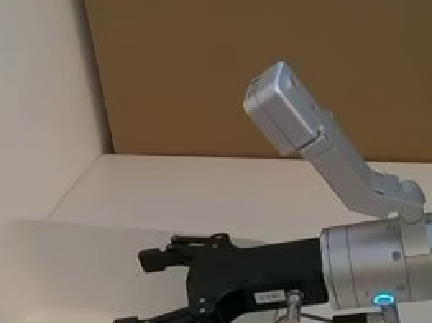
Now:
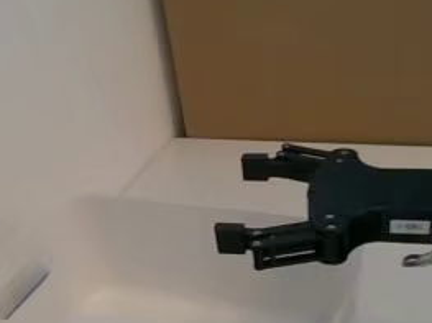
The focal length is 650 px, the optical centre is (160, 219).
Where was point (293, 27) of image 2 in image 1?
[215, 48]
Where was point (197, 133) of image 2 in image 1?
[124, 149]
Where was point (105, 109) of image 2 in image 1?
[33, 129]
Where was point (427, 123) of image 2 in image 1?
hidden
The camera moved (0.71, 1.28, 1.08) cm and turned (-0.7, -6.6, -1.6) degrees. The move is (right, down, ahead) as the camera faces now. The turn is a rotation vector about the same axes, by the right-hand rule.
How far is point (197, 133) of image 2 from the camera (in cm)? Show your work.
Match in image 1: (124, 149)
Lens distortion: small
With the camera's turn undone = (124, 149) rotated by (0.7, 6.6, 1.6) degrees = (201, 141)
Parallax in y = 141 - 133 = 8 px, too small to triangulate
Depth by eye ≈ 97.4 cm
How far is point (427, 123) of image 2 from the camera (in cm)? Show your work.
Match in image 1: hidden, so can't triangulate
Depth by eye ≈ 81.7 cm
